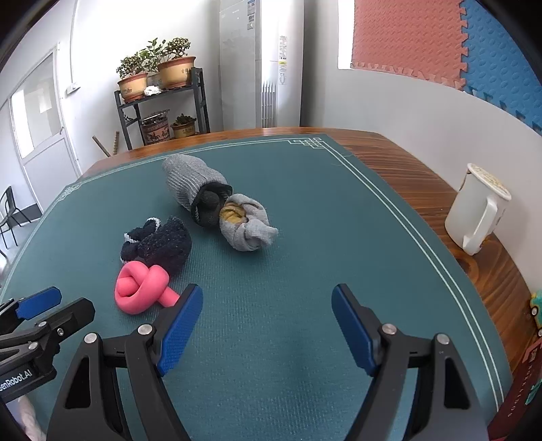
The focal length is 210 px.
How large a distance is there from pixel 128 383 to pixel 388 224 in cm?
31.0

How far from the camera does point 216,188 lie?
20.6 centimetres

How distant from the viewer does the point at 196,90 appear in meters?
1.024

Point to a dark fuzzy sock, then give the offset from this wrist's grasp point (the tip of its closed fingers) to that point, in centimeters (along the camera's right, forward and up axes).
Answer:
[159, 243], offset (-9.0, 2.8, 2.7)

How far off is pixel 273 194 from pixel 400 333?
233mm

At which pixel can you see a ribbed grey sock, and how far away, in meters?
(190, 178), 0.200 meters

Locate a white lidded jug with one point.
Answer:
(478, 210)

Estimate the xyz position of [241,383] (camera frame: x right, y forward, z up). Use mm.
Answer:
(-17, 112, -102)

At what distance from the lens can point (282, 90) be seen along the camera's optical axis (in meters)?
0.969

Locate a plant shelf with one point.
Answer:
(163, 105)

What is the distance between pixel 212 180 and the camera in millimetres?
201

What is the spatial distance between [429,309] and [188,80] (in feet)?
4.805

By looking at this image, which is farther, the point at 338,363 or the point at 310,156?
the point at 310,156

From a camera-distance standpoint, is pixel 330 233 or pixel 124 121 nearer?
pixel 330 233

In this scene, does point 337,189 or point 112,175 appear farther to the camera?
point 112,175

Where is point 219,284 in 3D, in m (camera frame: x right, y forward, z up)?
(-0.041, 0.174, -0.045)

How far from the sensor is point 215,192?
0.206 metres

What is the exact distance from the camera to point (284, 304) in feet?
0.519

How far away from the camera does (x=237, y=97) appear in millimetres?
1054

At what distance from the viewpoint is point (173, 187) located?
215 millimetres

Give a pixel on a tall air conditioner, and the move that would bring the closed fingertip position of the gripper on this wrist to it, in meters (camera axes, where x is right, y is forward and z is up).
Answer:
[261,64], offset (-0.028, 0.680, 0.885)

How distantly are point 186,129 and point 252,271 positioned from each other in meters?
1.403
